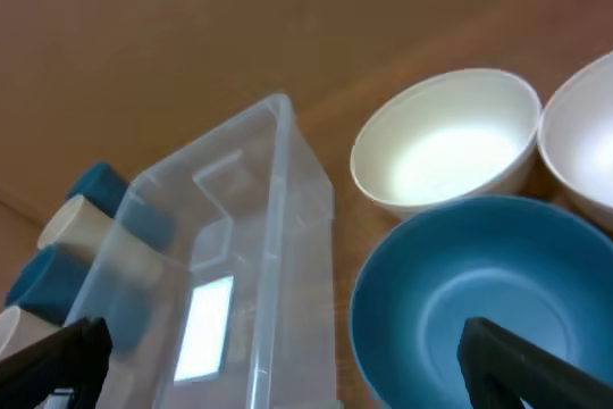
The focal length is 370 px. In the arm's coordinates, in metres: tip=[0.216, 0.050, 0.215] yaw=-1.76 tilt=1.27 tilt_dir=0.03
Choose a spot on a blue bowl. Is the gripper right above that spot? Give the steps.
Blue bowl: pixel (495, 257)
Spot straight below the gripper: below the picture
Error right in the picture ≈ 0.059 m
Error up in the picture ≈ 0.132 m
Picture right, in the arm's axes = (cos(yaw), sin(yaw)) = (cos(-1.76), sin(-1.76)) = (-0.188, -0.982)
Picture up, in the arm's axes = (-sin(yaw), cos(yaw)) = (0.982, -0.188)
Move = error right × picture right + error up × picture up = 0.059 × (-0.188, -0.982) + 0.132 × (0.982, -0.188) = (0.119, -0.083) m
Target = tip + move = (0.216, 0.050) + (0.119, -0.083) = (0.335, -0.033) m
Length of the move = √(0.119² + (-0.083)²) = 0.145 m
Lined up (within 0.02 m)? 0.145 ≥ 0.02, so no
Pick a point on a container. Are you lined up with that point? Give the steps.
Container: pixel (241, 188)
Spot straight below the gripper: below the picture
Error right in the picture ≈ -0.193 m
Error up in the picture ≈ 0.331 m
Picture right, in the arm's axes = (cos(yaw), sin(yaw)) = (cos(-1.76), sin(-1.76)) = (-0.188, -0.982)
Picture up, in the arm's axes = (-sin(yaw), cos(yaw)) = (0.982, -0.188)
Move = error right × picture right + error up × picture up = -0.193 × (-0.188, -0.982) + 0.331 × (0.982, -0.188) = (0.361, 0.127) m
Target = tip + move = (0.216, 0.050) + (0.361, 0.127) = (0.577, 0.177) m
Length of the move = √(0.361² + 0.127²) = 0.383 m
Lined up (within 0.02 m)? 0.383 ≥ 0.02, so no
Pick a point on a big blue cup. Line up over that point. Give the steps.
Big blue cup: pixel (49, 282)
Spot straight below the gripper: below the picture
Error right in the picture ≈ -0.392 m
Error up in the picture ≈ 0.194 m
Picture right, in the arm's axes = (cos(yaw), sin(yaw)) = (cos(-1.76), sin(-1.76)) = (-0.188, -0.982)
Picture up, in the arm's axes = (-sin(yaw), cos(yaw)) = (0.982, -0.188)
Move = error right × picture right + error up × picture up = -0.392 × (-0.188, -0.982) + 0.194 × (0.982, -0.188) = (0.264, 0.348) m
Target = tip + move = (0.216, 0.050) + (0.264, 0.348) = (0.480, 0.398) m
Length of the move = √(0.264² + 0.348²) = 0.437 m
Lined up already (within 0.02 m)? 0.437 ≥ 0.02, so no
